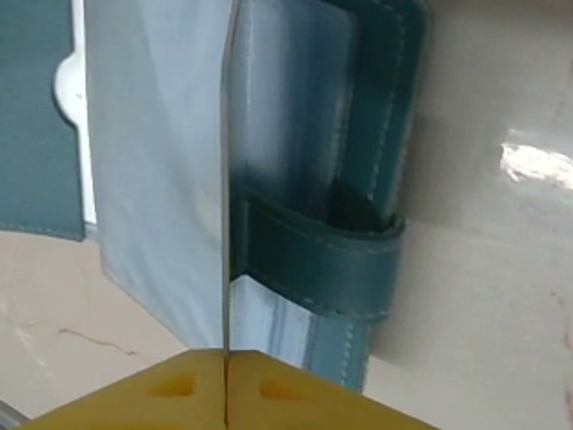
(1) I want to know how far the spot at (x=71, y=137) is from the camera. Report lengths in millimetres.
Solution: Close to 190 mm.
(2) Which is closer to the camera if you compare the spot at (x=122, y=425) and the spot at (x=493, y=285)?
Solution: The spot at (x=122, y=425) is nearer.
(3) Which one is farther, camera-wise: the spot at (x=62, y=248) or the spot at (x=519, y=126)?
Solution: Farther: the spot at (x=62, y=248)
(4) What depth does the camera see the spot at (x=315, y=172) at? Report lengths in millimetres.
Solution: Approximately 139 mm.
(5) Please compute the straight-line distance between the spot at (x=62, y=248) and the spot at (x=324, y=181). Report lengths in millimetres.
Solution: About 124 mm.
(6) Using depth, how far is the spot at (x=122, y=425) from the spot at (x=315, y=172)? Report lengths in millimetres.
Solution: That's roughly 76 mm.
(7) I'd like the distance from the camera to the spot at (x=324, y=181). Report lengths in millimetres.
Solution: It's 140 mm away.
